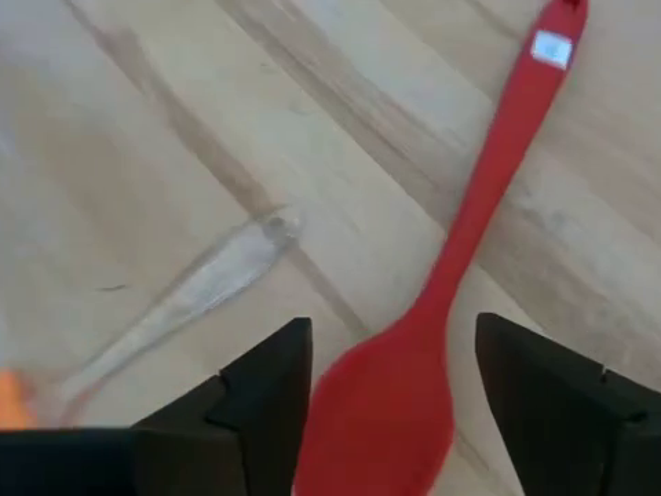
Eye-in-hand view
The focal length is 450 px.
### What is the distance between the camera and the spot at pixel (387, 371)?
In this image, the depth of the spot at pixel (387, 371) is roughly 135 millimeters.

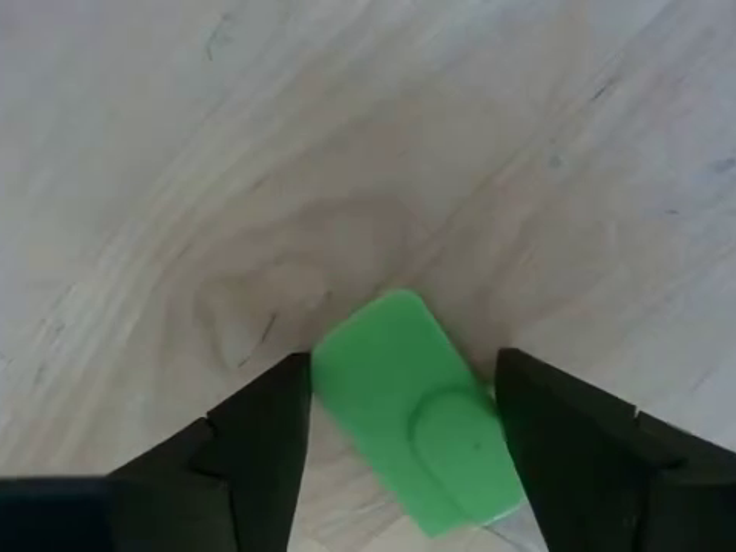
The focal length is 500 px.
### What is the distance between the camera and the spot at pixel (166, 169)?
In this image, the depth of the spot at pixel (166, 169) is roughly 90 millimeters.

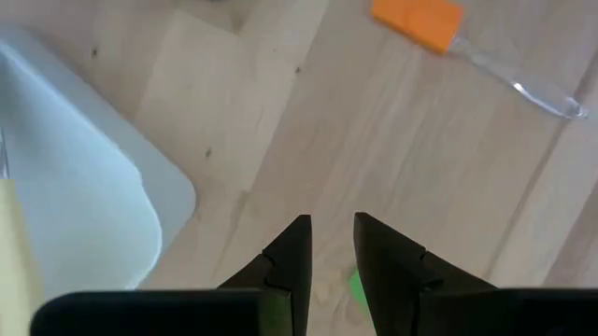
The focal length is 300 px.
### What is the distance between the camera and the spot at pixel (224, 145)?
In this image, the depth of the spot at pixel (224, 145) is roughly 211 millimeters.

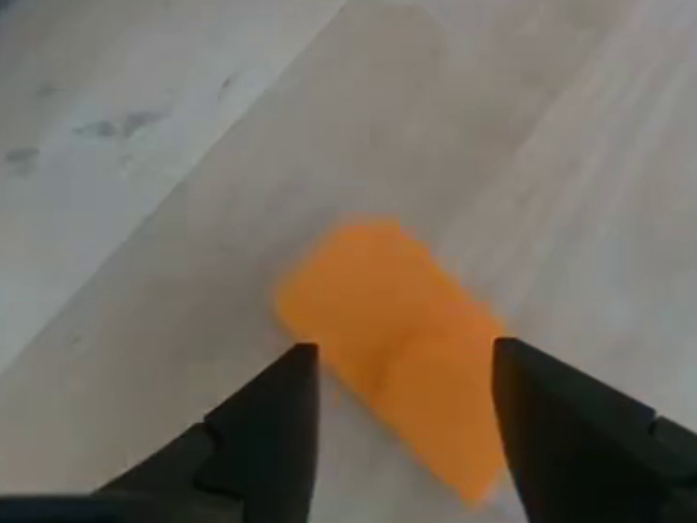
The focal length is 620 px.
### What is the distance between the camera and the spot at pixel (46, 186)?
In this image, the depth of the spot at pixel (46, 186) is roughly 111 millimeters.

